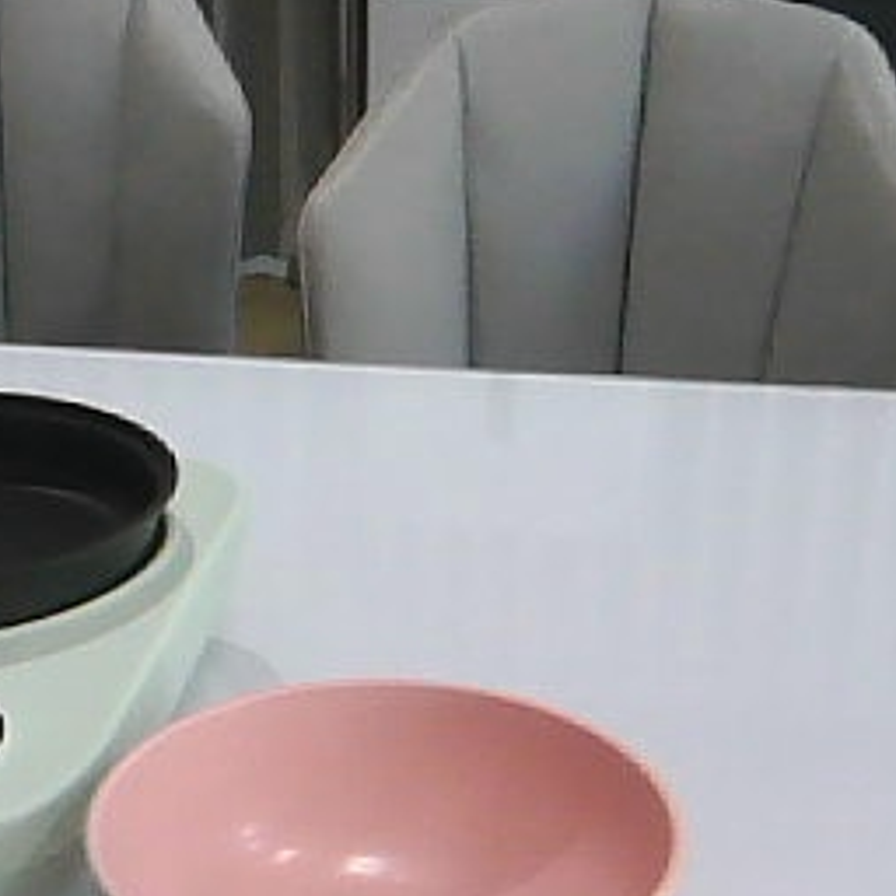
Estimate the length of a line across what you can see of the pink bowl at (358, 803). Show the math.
True span: about 12.8 cm
Edge pixels: (92, 863), (677, 847)
Span in pixels = sqrt((677 - 92)^2 + (863 - 847)^2) = 585 px
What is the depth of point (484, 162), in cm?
132.9
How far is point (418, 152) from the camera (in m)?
1.31
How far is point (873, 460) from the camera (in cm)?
79.7
